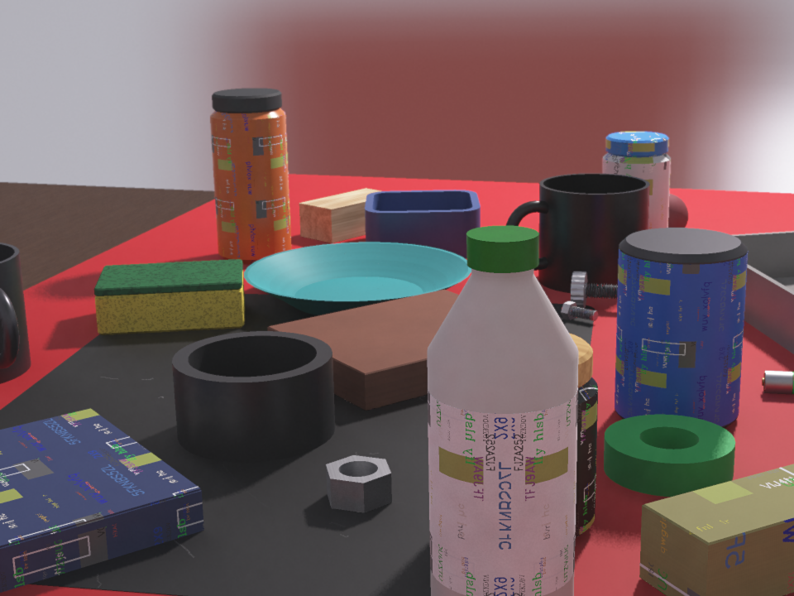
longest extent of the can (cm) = 11
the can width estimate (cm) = 7
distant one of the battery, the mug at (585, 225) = mug
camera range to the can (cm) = 73
